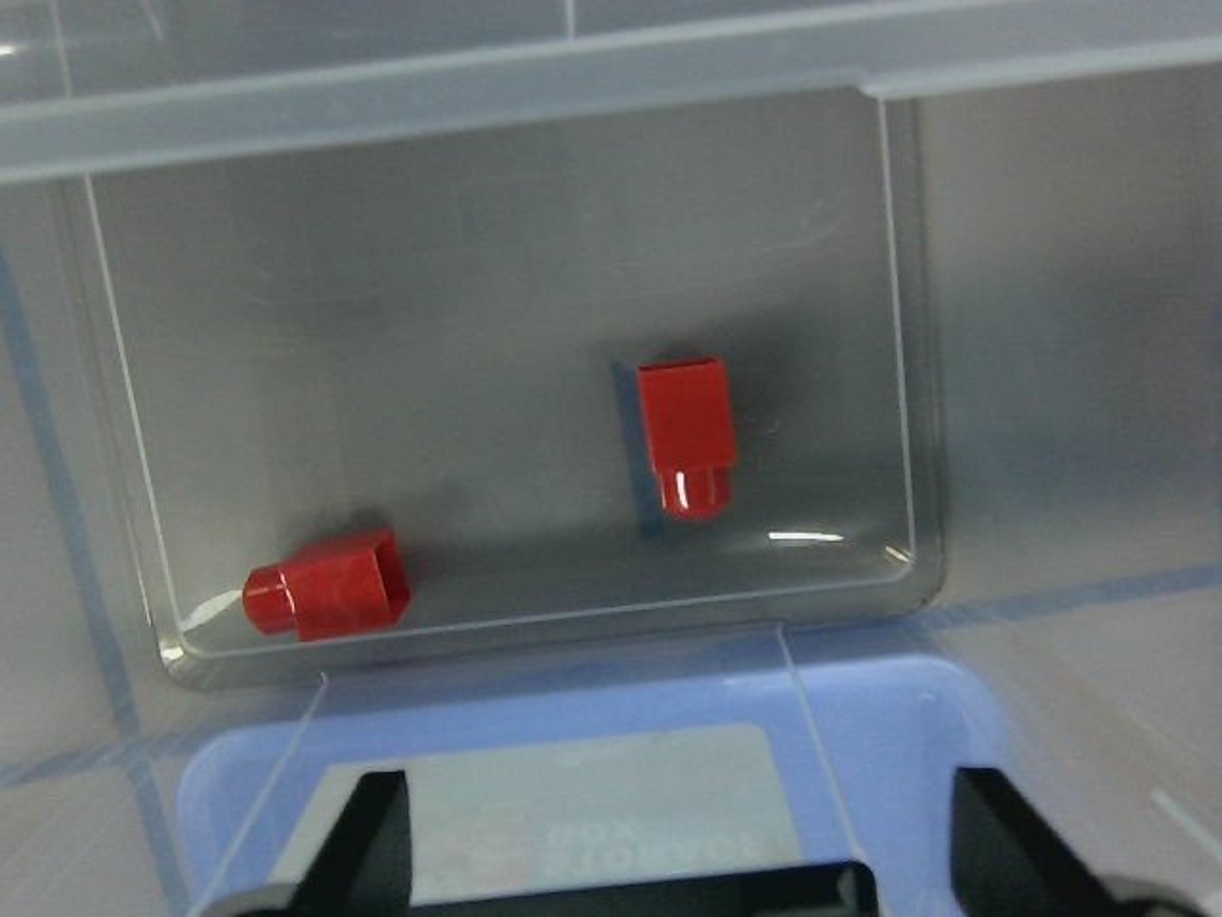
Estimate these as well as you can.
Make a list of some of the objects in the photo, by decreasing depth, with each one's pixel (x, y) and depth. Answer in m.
1. clear plastic container: [314, 467], 0.349 m
2. red plastic block: [350, 585], 0.325 m
3. red plastic block: [686, 405], 0.314 m

